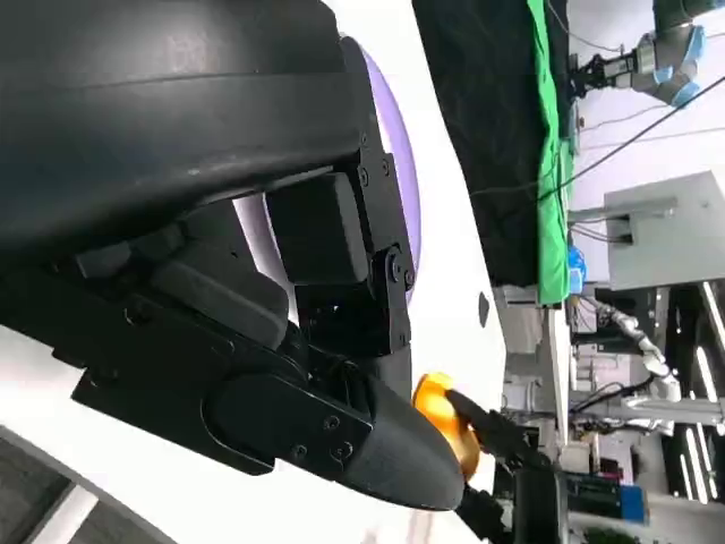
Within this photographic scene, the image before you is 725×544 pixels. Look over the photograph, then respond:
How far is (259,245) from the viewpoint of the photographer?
0.748ft

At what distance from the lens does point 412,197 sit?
38.7 cm

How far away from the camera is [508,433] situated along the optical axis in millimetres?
349

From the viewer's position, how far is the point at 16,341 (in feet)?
0.439

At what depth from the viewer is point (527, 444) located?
33.4 centimetres

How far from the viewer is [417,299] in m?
0.422

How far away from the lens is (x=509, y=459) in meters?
0.330
